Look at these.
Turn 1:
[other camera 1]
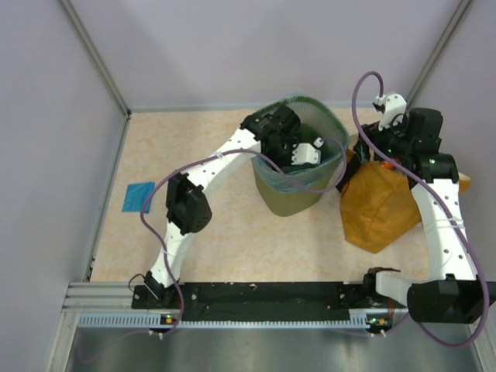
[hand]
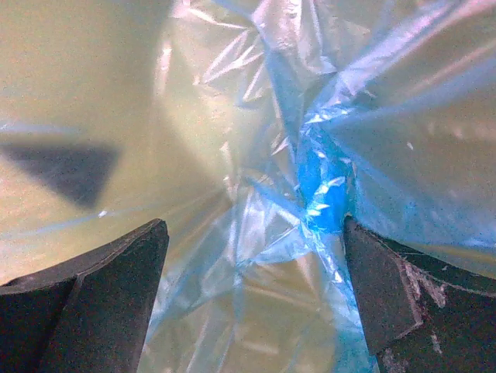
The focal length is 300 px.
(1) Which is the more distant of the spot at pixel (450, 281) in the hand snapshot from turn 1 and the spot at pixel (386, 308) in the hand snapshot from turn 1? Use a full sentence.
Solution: That's the spot at pixel (386, 308) in the hand snapshot from turn 1.
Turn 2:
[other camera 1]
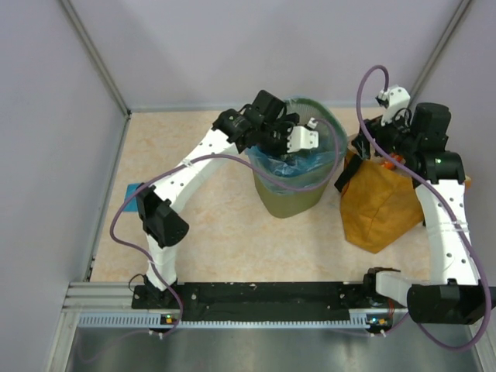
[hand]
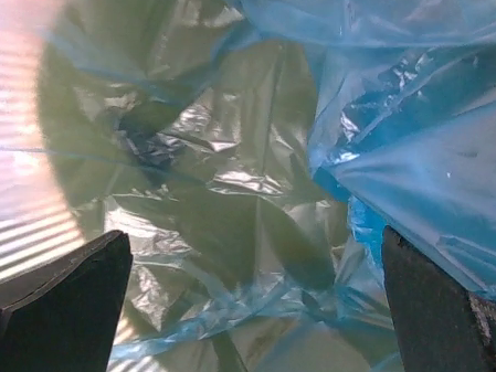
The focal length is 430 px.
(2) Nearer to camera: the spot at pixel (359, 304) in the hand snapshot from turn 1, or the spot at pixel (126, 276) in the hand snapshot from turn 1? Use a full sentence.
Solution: The spot at pixel (126, 276) in the hand snapshot from turn 1 sits closer.
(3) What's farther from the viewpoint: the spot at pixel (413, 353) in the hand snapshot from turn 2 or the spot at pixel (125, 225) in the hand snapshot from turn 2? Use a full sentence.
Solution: The spot at pixel (125, 225) in the hand snapshot from turn 2 is the more distant one.
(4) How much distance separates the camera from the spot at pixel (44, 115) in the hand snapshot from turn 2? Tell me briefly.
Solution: Approximately 19.6 cm.
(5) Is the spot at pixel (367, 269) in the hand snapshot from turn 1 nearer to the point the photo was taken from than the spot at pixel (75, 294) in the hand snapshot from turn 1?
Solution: no
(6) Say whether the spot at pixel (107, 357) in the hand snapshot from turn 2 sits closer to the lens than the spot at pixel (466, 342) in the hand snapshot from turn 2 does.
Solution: no
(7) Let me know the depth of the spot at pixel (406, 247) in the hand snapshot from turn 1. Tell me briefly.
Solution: About 10.4 cm.
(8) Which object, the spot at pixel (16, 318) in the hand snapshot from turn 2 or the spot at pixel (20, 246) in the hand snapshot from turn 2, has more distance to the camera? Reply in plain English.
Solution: Looks like the spot at pixel (20, 246) in the hand snapshot from turn 2.
